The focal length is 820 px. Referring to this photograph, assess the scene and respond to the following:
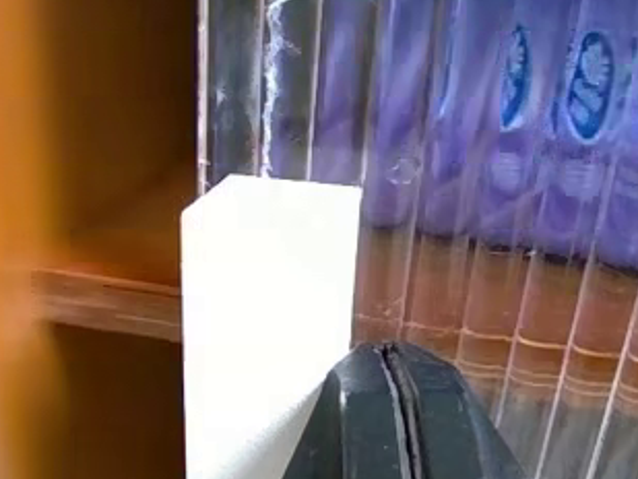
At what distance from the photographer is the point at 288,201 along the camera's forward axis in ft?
0.343

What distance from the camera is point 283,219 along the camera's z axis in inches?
4.06

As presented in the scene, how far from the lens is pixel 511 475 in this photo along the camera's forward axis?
0.253 feet

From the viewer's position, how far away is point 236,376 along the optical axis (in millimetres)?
102

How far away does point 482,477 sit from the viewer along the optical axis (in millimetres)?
75

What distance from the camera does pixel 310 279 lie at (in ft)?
0.332

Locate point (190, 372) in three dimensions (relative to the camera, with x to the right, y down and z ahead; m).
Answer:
(-0.016, 0.017, 0.104)

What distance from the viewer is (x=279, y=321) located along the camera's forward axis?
101mm

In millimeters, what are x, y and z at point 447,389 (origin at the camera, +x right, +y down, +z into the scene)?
(15, 17, 93)

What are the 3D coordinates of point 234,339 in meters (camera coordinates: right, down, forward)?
(-0.011, 0.013, 0.102)

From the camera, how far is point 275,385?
10.2cm

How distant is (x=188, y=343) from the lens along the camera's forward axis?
0.338 ft
